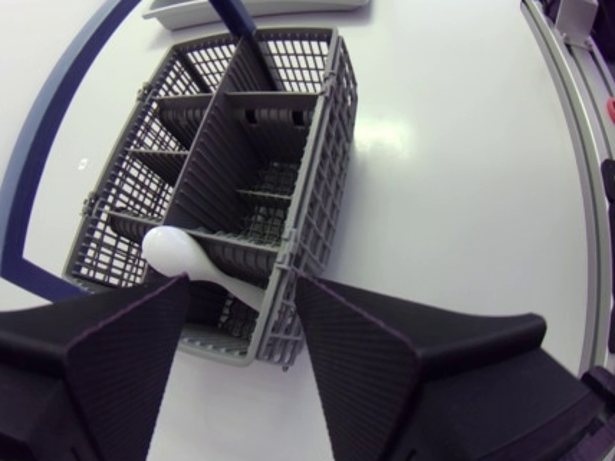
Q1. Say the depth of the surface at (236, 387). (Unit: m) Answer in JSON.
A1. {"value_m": 0.246}

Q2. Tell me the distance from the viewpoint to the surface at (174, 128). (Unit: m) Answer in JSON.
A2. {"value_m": 0.248}

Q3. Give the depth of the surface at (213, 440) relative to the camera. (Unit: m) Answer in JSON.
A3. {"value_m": 0.232}

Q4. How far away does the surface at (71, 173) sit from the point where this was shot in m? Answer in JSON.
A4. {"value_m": 0.380}

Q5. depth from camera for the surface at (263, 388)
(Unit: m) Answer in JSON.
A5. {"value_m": 0.242}

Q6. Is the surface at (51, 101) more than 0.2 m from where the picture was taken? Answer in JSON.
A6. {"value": false}

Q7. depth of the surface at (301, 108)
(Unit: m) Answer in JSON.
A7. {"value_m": 0.203}

